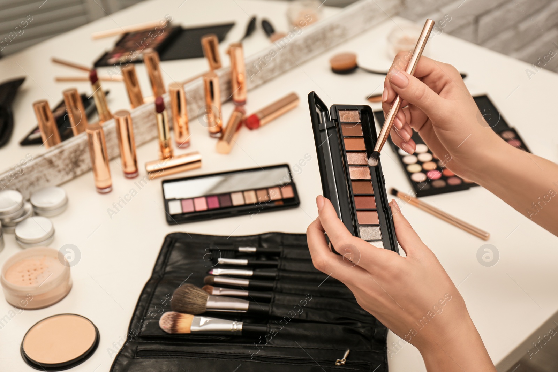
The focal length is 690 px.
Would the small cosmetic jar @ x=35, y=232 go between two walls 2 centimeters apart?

nope

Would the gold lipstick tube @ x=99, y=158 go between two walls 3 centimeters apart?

yep

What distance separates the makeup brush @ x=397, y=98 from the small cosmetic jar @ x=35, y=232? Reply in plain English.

distance from the makeup brush @ x=397, y=98 to the small cosmetic jar @ x=35, y=232 is roughly 38.8 centimeters

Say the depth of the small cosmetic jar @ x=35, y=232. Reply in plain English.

In camera coordinates, the small cosmetic jar @ x=35, y=232 has a depth of 70.9 centimeters.

